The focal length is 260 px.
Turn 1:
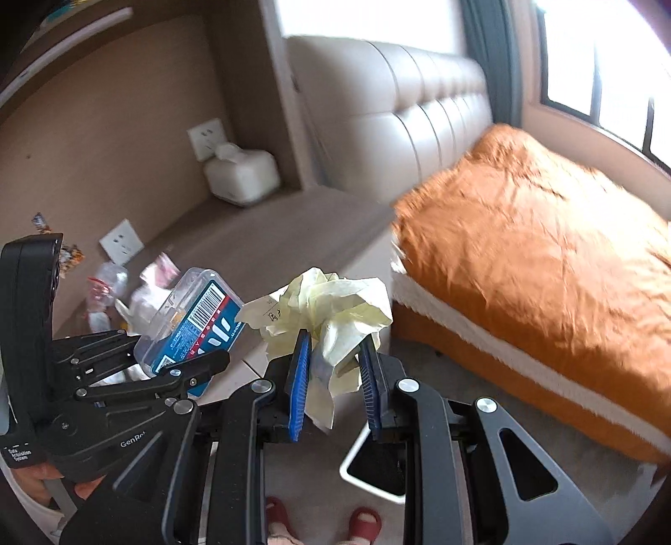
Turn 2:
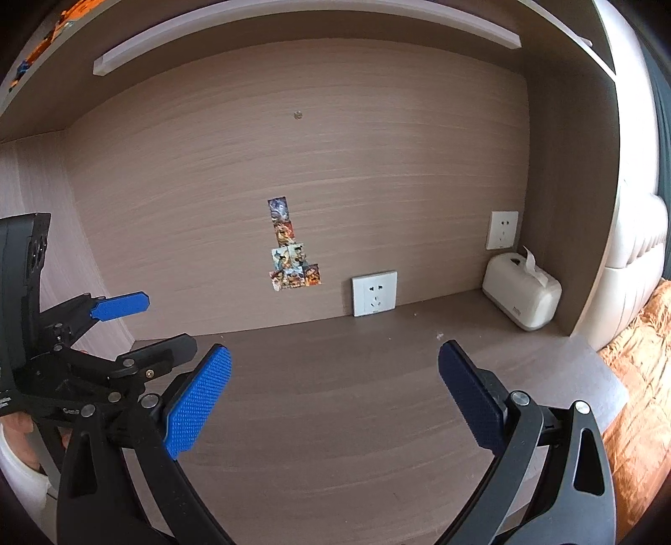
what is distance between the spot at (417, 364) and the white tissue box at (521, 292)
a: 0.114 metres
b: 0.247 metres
b
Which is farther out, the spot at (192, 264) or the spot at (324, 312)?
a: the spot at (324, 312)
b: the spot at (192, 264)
a
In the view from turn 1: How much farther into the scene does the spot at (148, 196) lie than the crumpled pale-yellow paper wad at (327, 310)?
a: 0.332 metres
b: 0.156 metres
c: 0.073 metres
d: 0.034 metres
a
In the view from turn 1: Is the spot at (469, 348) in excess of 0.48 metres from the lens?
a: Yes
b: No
a
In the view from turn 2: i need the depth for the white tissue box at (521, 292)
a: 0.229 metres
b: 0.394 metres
b
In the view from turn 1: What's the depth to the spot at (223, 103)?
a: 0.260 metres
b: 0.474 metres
b
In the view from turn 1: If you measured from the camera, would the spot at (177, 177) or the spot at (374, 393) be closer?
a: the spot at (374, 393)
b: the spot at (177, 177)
a
